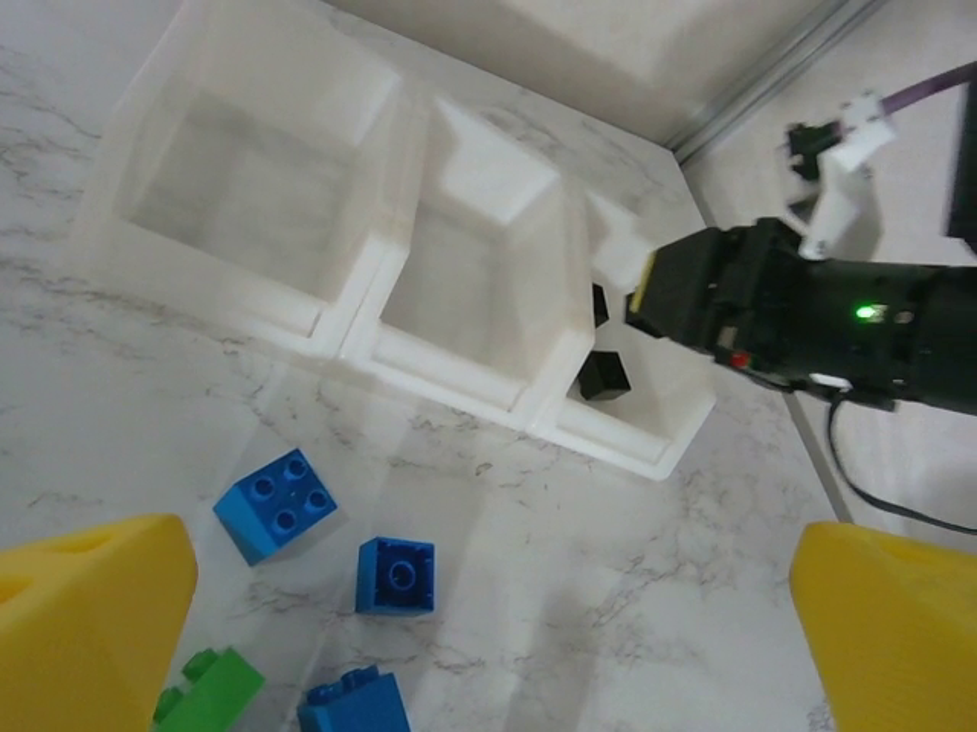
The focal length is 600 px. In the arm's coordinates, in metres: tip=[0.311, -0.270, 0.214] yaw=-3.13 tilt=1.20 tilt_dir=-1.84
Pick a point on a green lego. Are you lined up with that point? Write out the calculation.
Green lego: at (225, 682)
Spot straight below the gripper: (214, 662)
Gap right in the picture ≈ 0.005 m
Gap up in the picture ≈ -0.006 m
Picture right, in the arm's axes = (cos(yaw), sin(yaw)) = (cos(-3.13), sin(-3.13)) = (-1.000, -0.012)
Picture up, in the arm's axes = (-sin(yaw), cos(yaw)) = (0.012, -1.000)
Move = gap right × picture right + gap up × picture up = 0.005 × (-1.000, -0.012) + (-0.006) × (0.012, -1.000) = (-0.005, 0.006) m
Target = tip + move = (0.311, -0.270) + (-0.005, 0.006) = (0.306, -0.264) m
Length of the move = √((-0.005)² + 0.006²) = 0.008 m
Lined up (within 0.02 m)? 0.008 < 0.02, so yes
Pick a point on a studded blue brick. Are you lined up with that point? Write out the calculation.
Studded blue brick: at (283, 499)
Spot straight below the gripper: (214, 662)
Gap right in the picture ≈ 0.010 m
Gap up in the picture ≈ 0.060 m
Picture right, in the arm's axes = (cos(yaw), sin(yaw)) = (cos(-3.13), sin(-3.13)) = (-1.000, -0.012)
Picture up, in the arm's axes = (-sin(yaw), cos(yaw)) = (0.012, -1.000)
Move = gap right × picture right + gap up × picture up = 0.010 × (-1.000, -0.012) + 0.060 × (0.012, -1.000) = (-0.009, -0.060) m
Target = tip + move = (0.311, -0.270) + (-0.009, -0.060) = (0.302, -0.330) m
Length of the move = √((-0.009)² + (-0.060)²) = 0.061 m
Lined up (within 0.02 m)? 0.061 ≥ 0.02, so no
